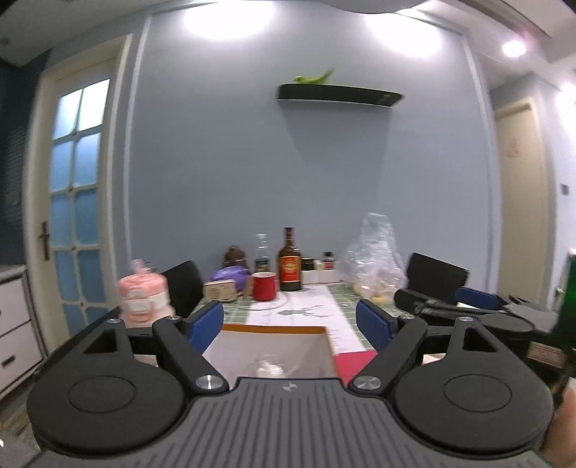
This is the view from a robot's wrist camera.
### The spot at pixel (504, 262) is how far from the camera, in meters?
Around 2.133 m

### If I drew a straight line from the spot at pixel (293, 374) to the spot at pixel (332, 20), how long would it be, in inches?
Around 63.1 in

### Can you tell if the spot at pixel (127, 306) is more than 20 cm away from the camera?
Yep

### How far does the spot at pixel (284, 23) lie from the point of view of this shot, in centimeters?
Around 107.9 cm

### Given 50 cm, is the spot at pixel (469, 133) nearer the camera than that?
Nope

